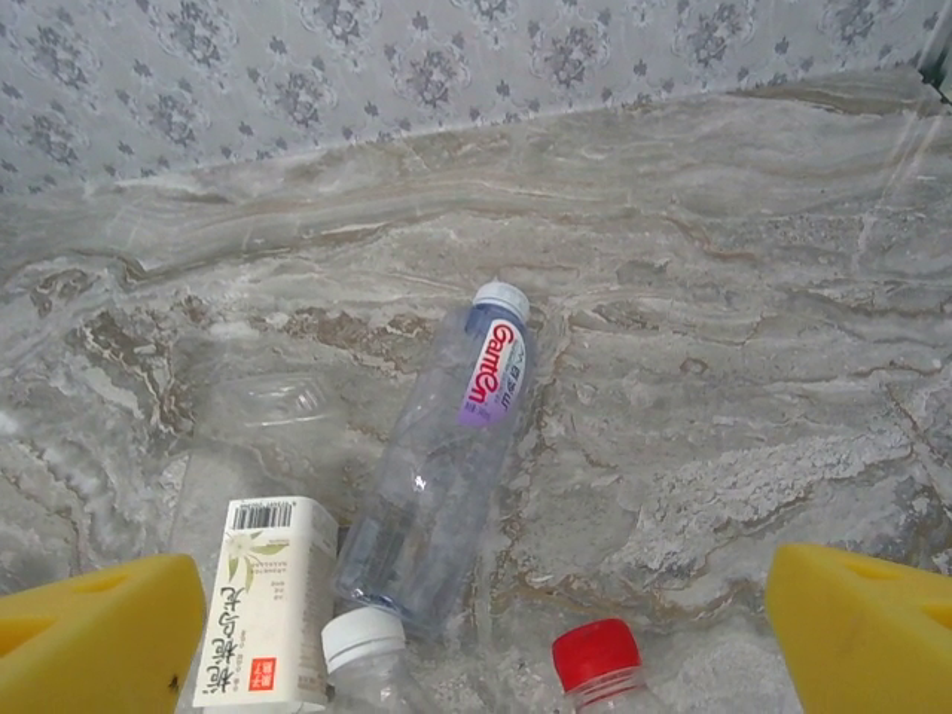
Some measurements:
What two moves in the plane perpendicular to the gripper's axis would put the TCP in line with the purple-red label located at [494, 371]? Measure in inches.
right: 0.3, down: 2.1
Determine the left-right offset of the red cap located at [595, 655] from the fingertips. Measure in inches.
right: 1.6
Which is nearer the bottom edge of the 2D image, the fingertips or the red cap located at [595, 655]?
the red cap located at [595, 655]
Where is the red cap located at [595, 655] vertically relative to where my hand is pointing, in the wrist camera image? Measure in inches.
down: 4.5
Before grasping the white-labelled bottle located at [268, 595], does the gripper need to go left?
yes
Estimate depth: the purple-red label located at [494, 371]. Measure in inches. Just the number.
11.1
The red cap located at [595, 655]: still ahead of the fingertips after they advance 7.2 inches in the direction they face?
no
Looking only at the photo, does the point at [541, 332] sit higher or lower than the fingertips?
higher
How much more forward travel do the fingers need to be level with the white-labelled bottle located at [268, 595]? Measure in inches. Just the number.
4.0
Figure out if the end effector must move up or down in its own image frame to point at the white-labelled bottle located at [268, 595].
down
